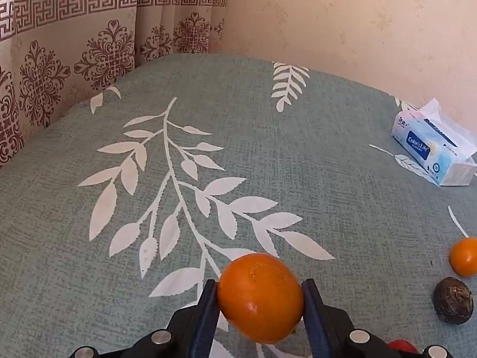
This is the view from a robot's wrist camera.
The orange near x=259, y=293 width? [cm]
Roughly 3.8 centimeters.
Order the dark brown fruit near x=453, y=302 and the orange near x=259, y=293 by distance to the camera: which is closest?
The orange.
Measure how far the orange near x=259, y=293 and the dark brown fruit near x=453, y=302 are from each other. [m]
Roughly 0.162 meters.
